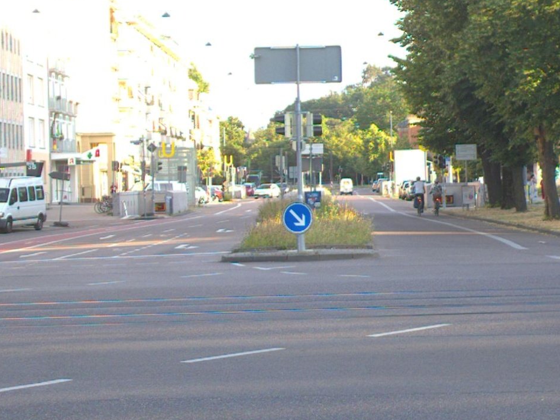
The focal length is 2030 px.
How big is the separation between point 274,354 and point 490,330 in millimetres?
2934

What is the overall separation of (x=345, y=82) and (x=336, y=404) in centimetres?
3222

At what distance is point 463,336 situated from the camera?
19.7 meters

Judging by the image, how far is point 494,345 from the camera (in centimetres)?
1886

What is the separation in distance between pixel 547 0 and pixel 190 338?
40.4m

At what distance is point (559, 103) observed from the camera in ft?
201

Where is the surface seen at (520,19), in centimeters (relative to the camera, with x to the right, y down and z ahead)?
(706, -554, 5933)

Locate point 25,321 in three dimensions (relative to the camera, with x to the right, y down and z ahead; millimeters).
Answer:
(-2913, 1272, 23321)

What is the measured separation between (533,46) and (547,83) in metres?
4.01

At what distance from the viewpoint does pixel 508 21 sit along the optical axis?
59320mm

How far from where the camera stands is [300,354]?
18133 millimetres

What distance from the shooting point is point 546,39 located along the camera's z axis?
197 ft

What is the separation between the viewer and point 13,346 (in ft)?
63.7

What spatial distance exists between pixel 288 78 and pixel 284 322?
24.6 meters

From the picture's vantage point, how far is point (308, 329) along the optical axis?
20925 mm

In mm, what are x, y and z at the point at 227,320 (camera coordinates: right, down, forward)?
(-588, 1227, 22723)

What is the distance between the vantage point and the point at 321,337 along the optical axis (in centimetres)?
1981
